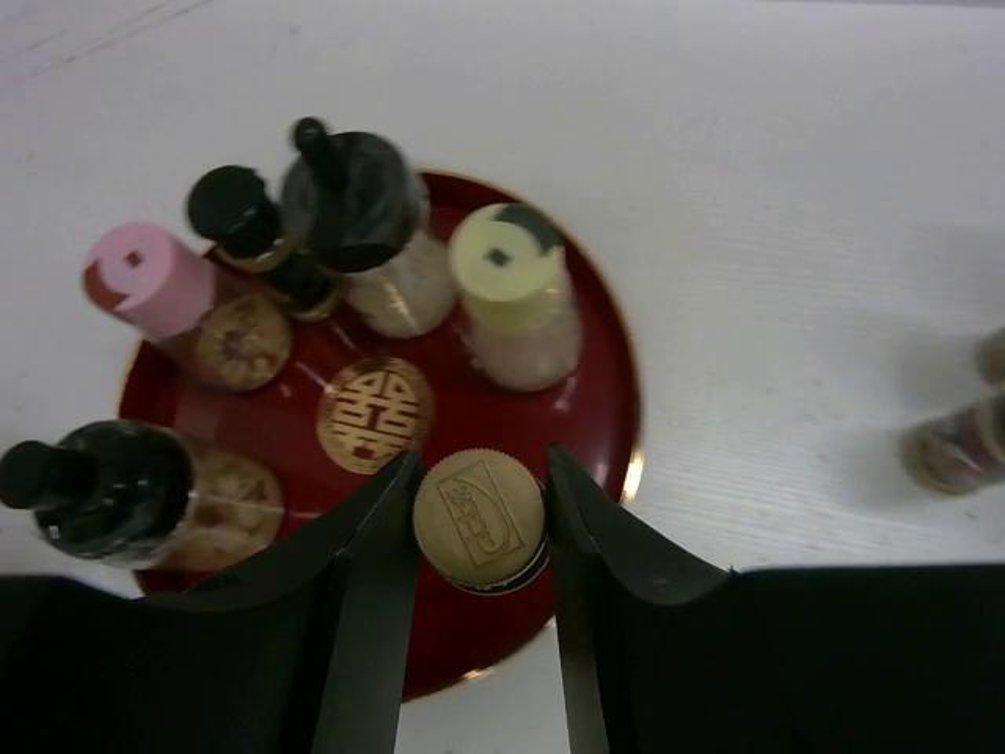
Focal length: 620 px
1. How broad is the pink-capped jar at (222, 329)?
About 0.051 m
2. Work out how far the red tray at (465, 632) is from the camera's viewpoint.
About 0.315 m
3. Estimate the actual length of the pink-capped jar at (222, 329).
About 0.113 m
